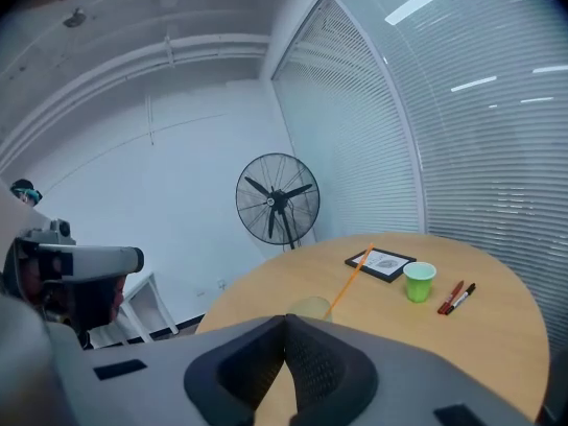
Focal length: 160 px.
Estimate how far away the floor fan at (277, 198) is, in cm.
137.5
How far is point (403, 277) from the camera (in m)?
0.40
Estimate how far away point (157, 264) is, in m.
1.33
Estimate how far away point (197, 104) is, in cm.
126.9
